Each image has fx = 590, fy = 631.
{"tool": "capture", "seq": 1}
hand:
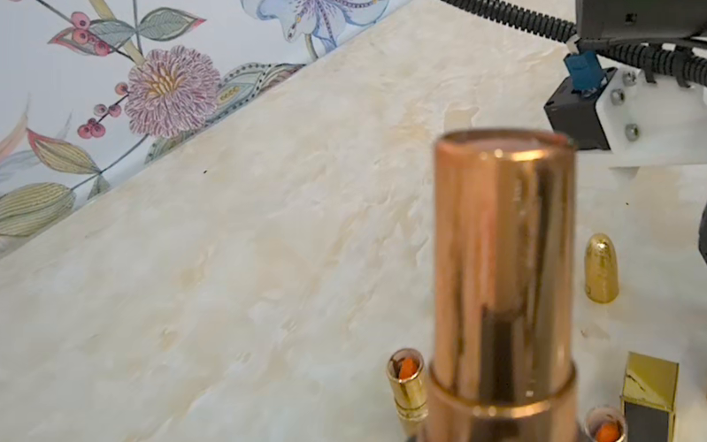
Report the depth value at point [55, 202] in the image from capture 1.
around 58.8 cm
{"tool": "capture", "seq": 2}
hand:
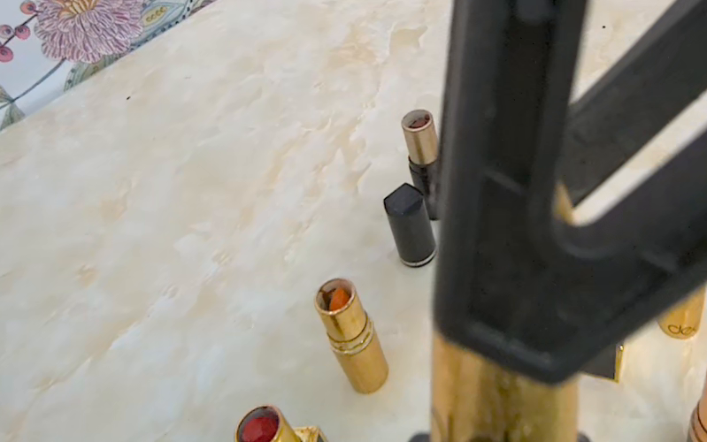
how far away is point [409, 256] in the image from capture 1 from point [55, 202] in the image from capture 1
around 33.7 cm
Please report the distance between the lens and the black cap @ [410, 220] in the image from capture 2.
around 31.1 cm
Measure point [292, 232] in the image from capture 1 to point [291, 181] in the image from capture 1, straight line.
around 6.0 cm
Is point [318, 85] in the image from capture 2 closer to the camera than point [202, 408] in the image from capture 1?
no
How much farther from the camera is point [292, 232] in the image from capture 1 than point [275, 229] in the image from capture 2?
8.0 cm
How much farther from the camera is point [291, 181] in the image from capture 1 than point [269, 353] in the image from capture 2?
18.2 cm
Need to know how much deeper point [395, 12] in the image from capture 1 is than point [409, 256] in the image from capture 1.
around 30.0 cm
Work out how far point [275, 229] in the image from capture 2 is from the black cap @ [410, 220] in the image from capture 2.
around 10.0 cm
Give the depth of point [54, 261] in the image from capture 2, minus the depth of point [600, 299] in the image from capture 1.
8.3 cm
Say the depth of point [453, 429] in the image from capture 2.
around 6.8 cm
